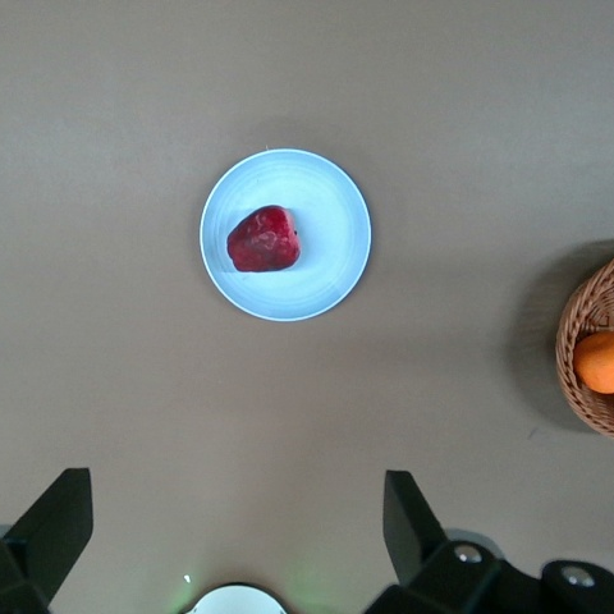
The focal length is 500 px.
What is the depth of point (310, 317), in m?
0.62
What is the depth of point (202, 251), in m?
0.58
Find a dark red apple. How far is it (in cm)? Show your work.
Pixel: (262, 243)
Edge pixels: (227, 251), (295, 231)
Size in the image = sqrt((295 - 227)^2 + (251 - 231)^2) = 71 px
Physical size: about 8.0 cm
Distance from the camera = focal length * physical size / size in the image = 500 * 8.0 / 71 = 56.3 cm
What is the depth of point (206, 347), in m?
0.64
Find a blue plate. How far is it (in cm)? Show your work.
Pixel: (297, 179)
Edge pixels: (200, 235), (370, 235)
Size in the image = 370 - 200 = 170 px
Physical size: about 20.0 cm
Distance from the camera = focal length * physical size / size in the image = 500 * 20.0 / 170 = 58.8 cm
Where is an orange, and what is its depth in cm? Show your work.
Pixel: (610, 361)
Edge pixels: (610, 331), (610, 393)
Size in the image = 393 - 331 = 62 px
Physical size: about 6.8 cm
Distance from the camera = focal length * physical size / size in the image = 500 * 6.8 / 62 = 54.8 cm
